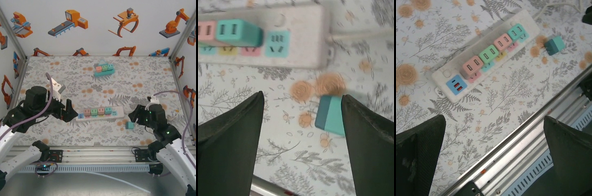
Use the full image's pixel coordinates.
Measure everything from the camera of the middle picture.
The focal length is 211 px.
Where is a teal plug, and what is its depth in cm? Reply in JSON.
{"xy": [329, 116], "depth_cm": 24.1}
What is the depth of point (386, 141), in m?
0.068
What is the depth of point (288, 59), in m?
0.264
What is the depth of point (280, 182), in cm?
29.1
